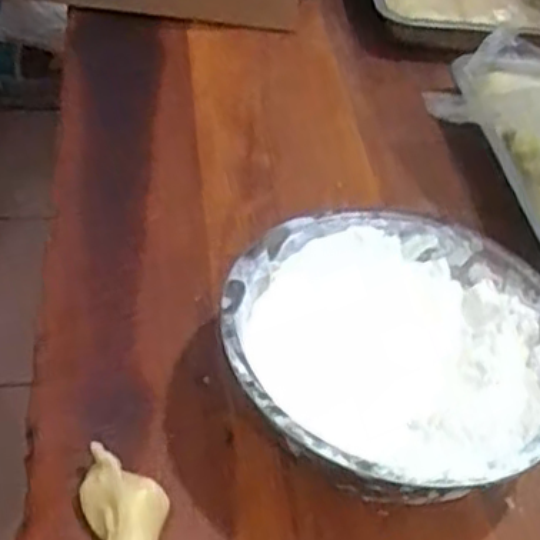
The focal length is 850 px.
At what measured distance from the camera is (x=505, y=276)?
0.592 m

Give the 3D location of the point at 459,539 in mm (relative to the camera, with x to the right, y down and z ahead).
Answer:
(116, 164, 517)

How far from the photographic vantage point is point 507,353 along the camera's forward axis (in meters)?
0.559

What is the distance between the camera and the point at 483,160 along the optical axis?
736 mm

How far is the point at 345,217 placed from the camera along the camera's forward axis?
597 millimetres

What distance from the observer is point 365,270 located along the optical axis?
59.7 cm

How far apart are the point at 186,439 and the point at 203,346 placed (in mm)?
71

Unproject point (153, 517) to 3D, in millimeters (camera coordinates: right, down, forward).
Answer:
(-63, 136, 476)

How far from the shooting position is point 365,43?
3.100 feet

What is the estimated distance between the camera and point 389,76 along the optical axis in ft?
3.058

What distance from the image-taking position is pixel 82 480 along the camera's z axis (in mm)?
511

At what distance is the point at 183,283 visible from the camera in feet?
2.198

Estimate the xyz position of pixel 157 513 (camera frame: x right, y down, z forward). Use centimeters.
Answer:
(-6.2, 13.5, 47.9)
